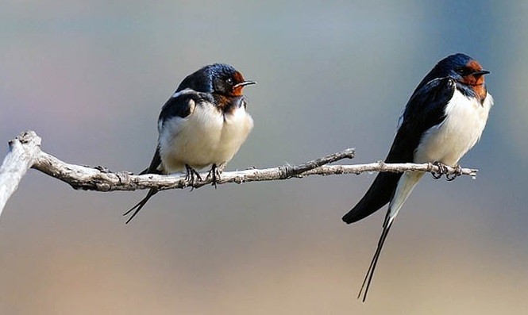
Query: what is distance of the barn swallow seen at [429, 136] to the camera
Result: 0.881 m.
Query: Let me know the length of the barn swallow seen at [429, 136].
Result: 0.175 m.
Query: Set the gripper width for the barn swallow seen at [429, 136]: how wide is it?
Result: 0.048 m.
